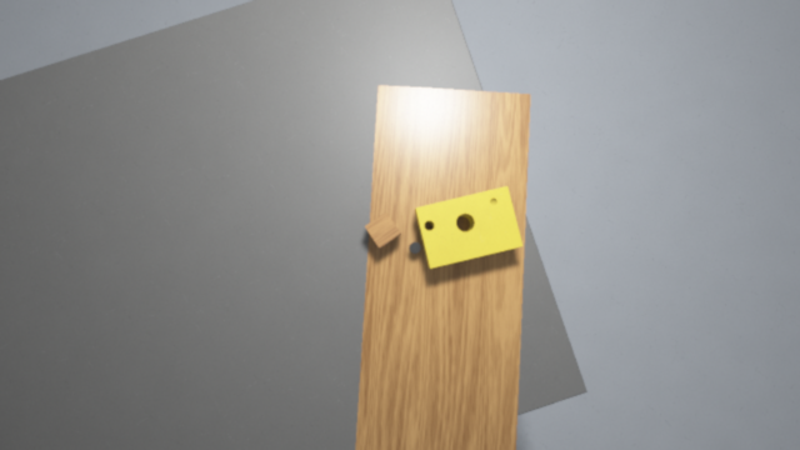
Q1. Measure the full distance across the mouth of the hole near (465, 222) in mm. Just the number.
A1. 31

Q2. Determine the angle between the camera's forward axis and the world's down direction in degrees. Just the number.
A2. 4

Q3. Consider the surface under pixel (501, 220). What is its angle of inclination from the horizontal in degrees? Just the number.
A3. 0

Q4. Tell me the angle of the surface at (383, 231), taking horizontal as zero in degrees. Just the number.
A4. 0

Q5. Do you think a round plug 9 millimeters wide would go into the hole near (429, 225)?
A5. yes

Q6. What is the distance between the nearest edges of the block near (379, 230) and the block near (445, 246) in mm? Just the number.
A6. 33

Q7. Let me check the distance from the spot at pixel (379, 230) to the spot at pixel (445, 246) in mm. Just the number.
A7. 113

